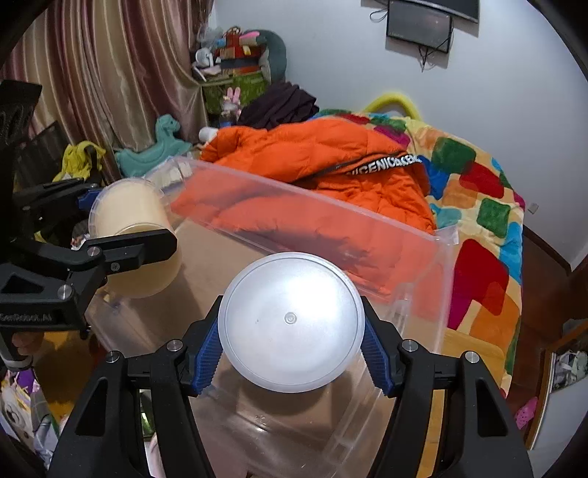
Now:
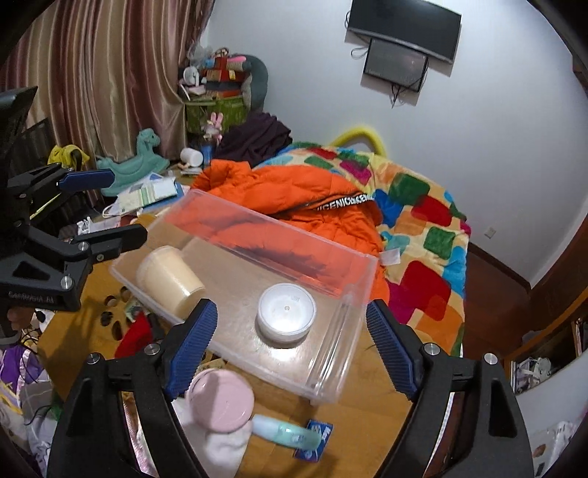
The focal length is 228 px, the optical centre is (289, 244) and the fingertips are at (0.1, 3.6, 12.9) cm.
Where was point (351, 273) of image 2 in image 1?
[405, 263]
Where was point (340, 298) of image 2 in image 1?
[390, 303]
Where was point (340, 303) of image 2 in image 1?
[392, 312]
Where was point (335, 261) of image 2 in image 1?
[381, 245]
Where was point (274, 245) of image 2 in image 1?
[292, 225]
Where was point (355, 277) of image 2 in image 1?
[413, 270]
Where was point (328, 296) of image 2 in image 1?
[372, 298]
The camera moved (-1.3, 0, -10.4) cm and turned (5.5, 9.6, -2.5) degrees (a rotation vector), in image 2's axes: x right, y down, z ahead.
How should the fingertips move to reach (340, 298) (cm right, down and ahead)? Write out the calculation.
Same point in image 1: (390, 303)
Lens distortion: too large to triangulate
Estimated depth ≈ 28.8 cm
Right of the camera ≈ 6.7 cm
Down from the camera ≈ 7.1 cm
Offset = (right, down, depth) - fingertips = (6.7, 7.1, 28.8) - (0.1, 3.6, 12.9) = (6.6, 3.5, 15.9) cm
Between the fingers? no
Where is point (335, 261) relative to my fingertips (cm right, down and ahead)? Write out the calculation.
Same point in image 1: (381, 245)
Lens distortion: small
With the camera's turn undone = (381, 245) rotated by (-5.5, -9.6, 2.5) degrees = (339, 269)
Parallax in y = 269 - 261 = 8 px, too small to triangulate
Estimated depth ≈ 26.7 cm
Right of the camera ≈ 5.5 cm
Down from the camera ≈ 2.1 cm
Offset = (right, down, depth) - fingertips = (5.5, 2.1, 26.7) - (0.1, 3.6, 12.9) = (5.4, -1.5, 13.8) cm
Between the fingers? no
